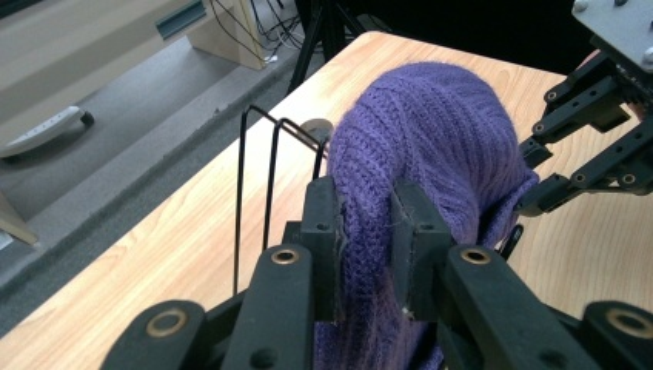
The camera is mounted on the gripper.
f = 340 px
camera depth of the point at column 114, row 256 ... 0.36 m
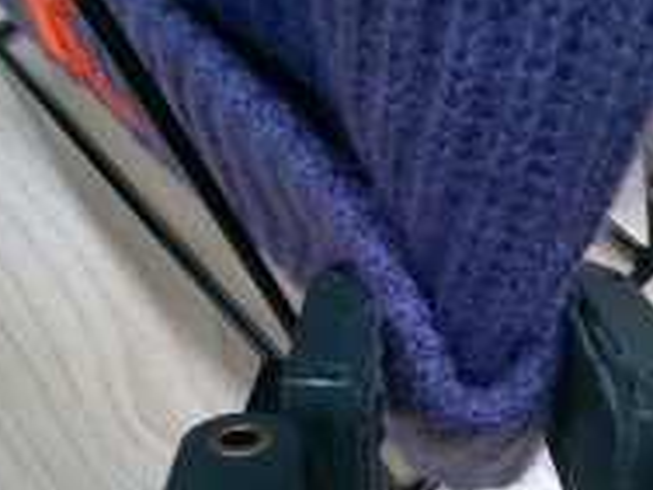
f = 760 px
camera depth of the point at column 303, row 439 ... 0.07 m
